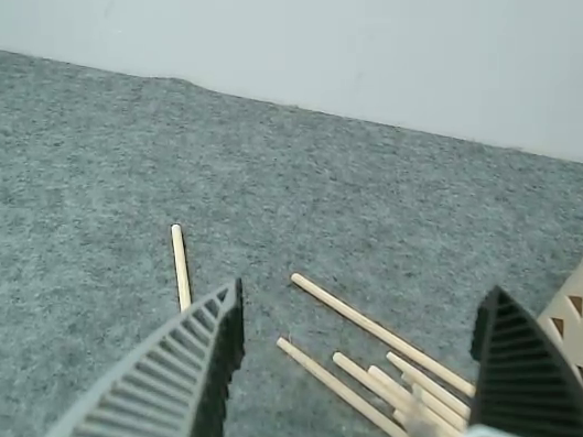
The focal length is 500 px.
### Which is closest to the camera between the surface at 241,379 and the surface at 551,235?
I'd say the surface at 241,379.

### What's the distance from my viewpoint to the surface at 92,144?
Around 35.4 cm.

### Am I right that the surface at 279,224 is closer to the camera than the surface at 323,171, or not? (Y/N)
Y

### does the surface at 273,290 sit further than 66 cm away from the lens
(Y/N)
N

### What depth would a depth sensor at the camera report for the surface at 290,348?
Around 25.3 cm.

